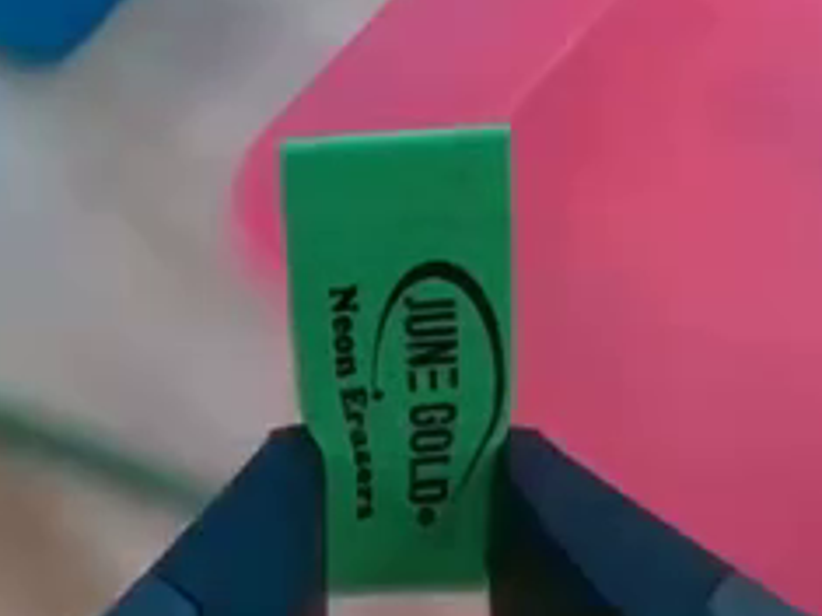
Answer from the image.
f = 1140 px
How much distance separates the camera from the green eraser?
approx. 9.3cm
Is the green eraser's width bigger than 0.7cm?
yes
